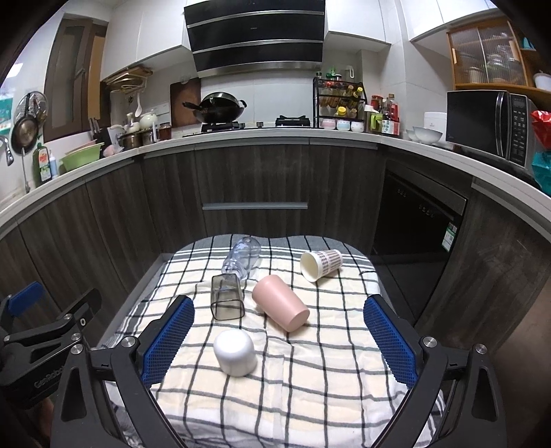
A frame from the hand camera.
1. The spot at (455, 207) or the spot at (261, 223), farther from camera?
The spot at (261, 223).
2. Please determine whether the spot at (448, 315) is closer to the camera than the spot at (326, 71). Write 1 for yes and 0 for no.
1
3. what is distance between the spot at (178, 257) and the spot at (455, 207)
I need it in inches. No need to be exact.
34 inches.
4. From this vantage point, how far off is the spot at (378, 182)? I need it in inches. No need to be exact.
41 inches.
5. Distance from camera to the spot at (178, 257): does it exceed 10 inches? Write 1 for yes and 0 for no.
1
